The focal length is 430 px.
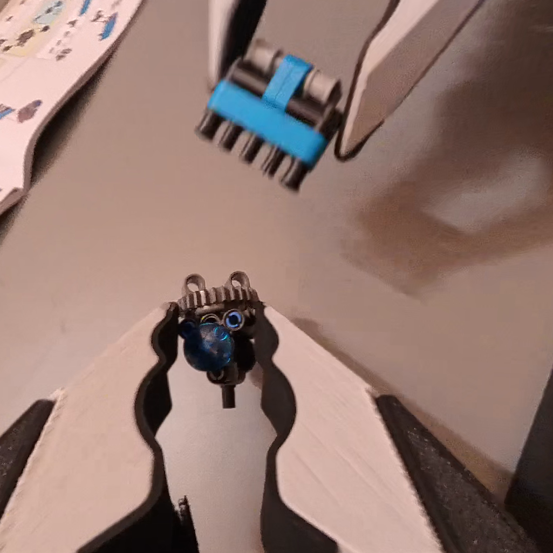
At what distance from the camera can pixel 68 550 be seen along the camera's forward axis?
0.178ft

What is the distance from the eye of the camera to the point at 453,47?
9.22 inches

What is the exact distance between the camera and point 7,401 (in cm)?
19.5

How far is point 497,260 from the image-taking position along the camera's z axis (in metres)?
0.182

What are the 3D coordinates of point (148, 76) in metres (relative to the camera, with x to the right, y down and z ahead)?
(-0.079, -0.115, 0.277)

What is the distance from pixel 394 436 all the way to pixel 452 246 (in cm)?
12.1

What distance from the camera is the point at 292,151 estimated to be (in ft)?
0.441

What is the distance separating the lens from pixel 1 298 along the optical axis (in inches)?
8.86

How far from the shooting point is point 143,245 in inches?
8.70

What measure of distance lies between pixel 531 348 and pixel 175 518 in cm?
14.7

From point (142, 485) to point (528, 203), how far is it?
0.182 metres

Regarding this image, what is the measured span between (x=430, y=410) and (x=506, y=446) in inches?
1.00

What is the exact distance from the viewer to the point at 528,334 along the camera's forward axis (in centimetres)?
16.6

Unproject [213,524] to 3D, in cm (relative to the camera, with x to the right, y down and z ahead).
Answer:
(-2.4, 9.7, 15.3)

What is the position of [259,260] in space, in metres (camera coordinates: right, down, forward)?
(-0.009, -0.005, 0.203)

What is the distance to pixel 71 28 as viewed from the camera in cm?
31.1
